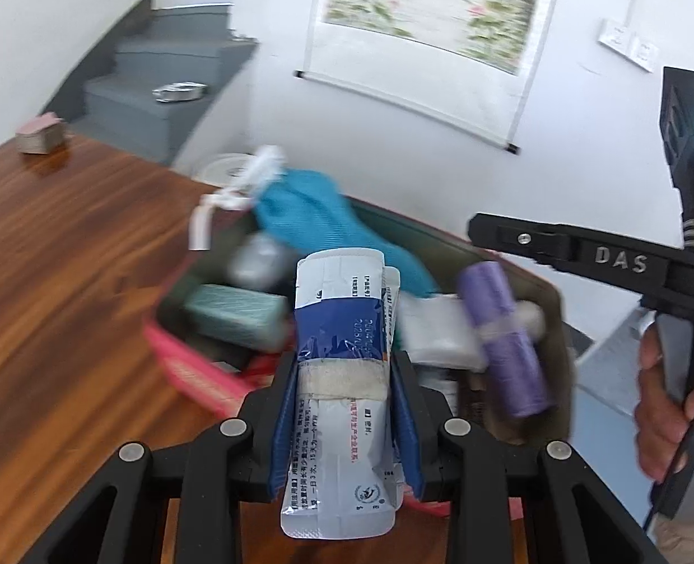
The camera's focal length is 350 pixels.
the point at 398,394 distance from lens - 9.6cm
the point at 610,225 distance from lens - 83.1cm
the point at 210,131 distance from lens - 121.6cm
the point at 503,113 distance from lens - 84.5cm
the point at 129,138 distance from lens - 118.9cm
